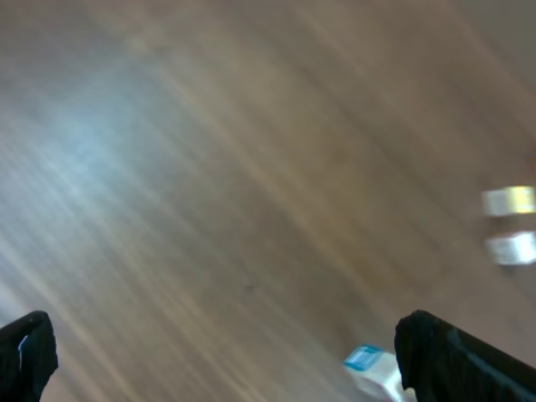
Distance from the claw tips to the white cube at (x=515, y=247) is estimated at 43 cm.
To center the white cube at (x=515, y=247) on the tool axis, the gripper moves 31 cm to the right and 14 cm down.
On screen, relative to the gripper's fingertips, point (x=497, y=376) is lower.
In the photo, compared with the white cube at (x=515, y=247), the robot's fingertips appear lower.
